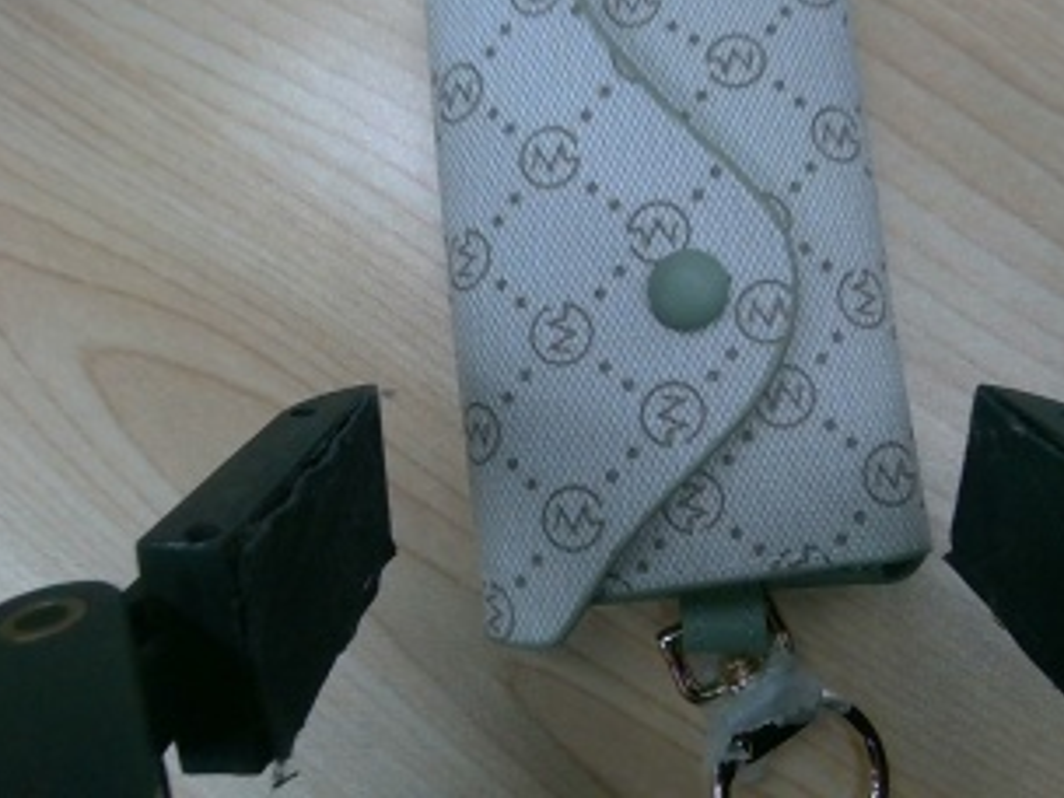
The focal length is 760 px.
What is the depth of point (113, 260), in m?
0.131
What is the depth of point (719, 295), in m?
0.098
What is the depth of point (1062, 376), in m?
0.123
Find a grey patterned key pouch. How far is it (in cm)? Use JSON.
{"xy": [673, 292], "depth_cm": 9.9}
